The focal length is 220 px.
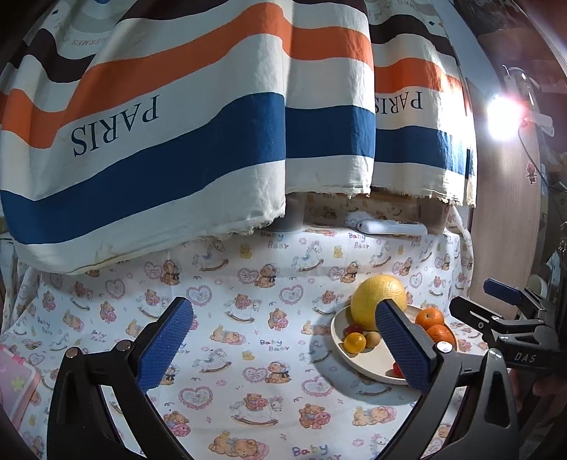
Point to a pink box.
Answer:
(15, 385)

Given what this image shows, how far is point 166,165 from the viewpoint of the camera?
0.619ft

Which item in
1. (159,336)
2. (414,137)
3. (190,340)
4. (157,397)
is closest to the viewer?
(159,336)

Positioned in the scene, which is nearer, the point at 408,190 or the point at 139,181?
the point at 139,181

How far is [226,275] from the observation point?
281 millimetres

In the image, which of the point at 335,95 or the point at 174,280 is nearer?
the point at 335,95

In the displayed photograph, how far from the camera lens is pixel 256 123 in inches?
6.36

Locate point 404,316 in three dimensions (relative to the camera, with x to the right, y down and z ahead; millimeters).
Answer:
(55, 36, 82)

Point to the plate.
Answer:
(368, 366)

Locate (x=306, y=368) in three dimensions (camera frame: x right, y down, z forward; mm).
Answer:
(28, 161, 229)

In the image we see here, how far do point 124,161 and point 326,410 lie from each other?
33.4 cm

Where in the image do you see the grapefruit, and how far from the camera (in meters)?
(375,297), 0.270 meters

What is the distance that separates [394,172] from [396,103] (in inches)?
5.31

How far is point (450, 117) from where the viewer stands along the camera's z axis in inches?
9.84

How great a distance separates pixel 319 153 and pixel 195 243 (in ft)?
0.629

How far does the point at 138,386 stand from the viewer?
4.4 cm

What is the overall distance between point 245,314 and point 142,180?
0.224m

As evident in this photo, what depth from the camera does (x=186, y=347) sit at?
0.792ft

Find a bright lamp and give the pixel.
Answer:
(505, 117)

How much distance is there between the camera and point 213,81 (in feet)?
0.566

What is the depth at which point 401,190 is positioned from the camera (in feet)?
1.089
